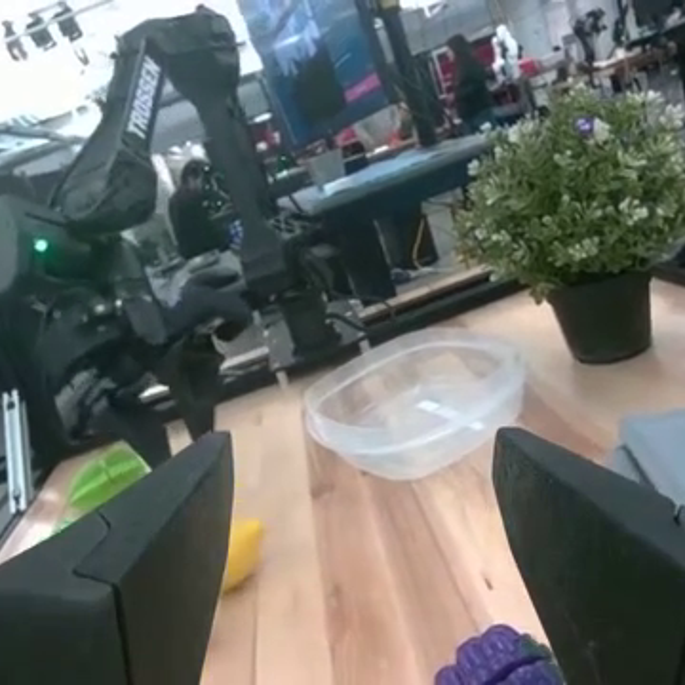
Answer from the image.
* **forward fingertip travel left to the little round yellow toy lemon at (248,529):** 10.3 inches
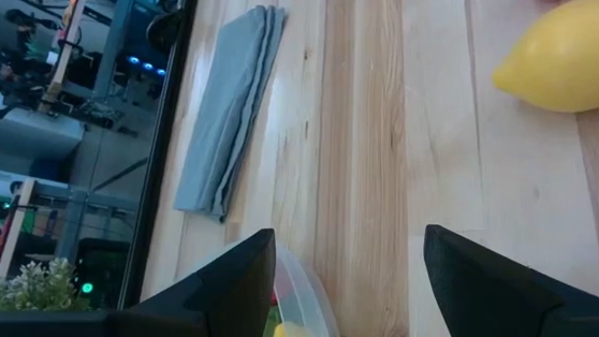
* **forward fingertip travel left to the yellow fruit at (581,59):** 1.7 inches
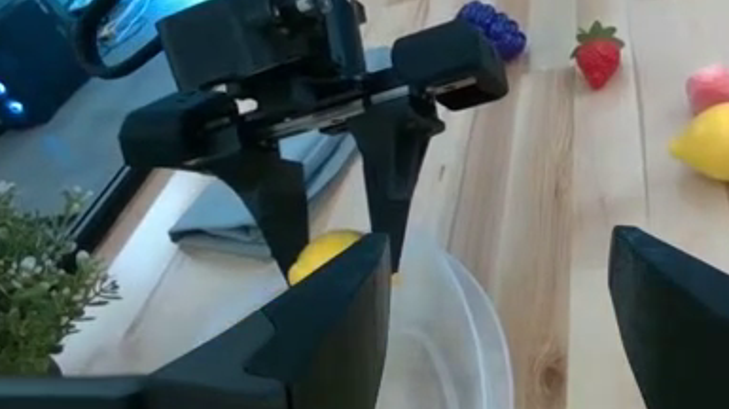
* **forward fingertip travel left to the grey-blue cloth at (216,228):** 11.9 inches
